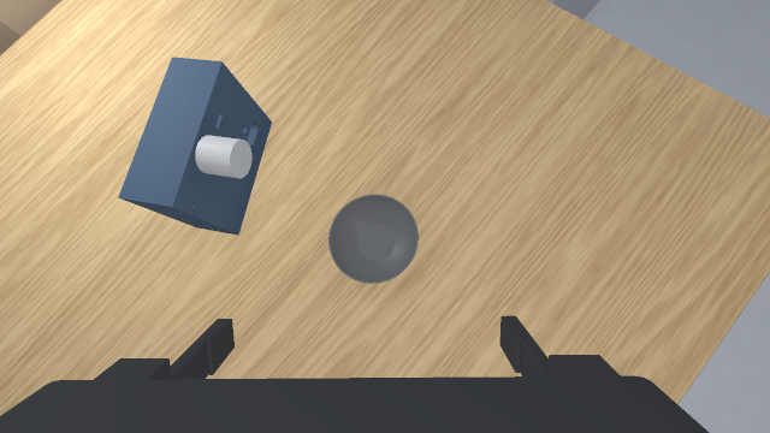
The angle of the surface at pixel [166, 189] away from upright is 90 degrees.
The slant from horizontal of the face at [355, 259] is 33 degrees.
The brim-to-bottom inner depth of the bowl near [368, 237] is 0.028 m.
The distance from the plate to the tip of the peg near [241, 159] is 0.044 m.
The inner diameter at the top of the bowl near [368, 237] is 0.114 m.
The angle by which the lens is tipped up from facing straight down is 17 degrees.
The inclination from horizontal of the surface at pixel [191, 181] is 90 degrees.
